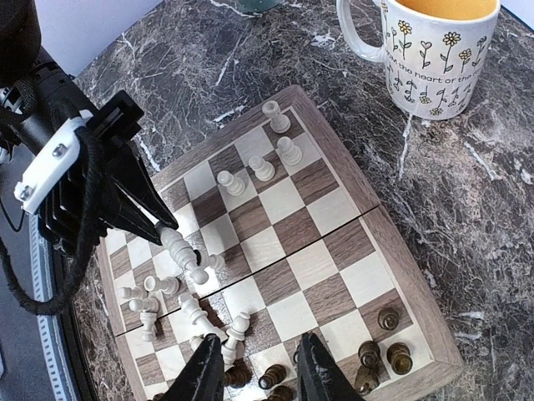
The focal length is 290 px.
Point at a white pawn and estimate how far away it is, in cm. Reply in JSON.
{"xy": [264, 170], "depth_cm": 23.2}
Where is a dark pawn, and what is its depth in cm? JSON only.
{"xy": [275, 375], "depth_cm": 17.7}
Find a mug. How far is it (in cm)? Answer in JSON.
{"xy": [432, 54], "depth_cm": 14.8}
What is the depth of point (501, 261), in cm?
16.9
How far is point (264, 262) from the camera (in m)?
0.219
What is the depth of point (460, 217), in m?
0.193
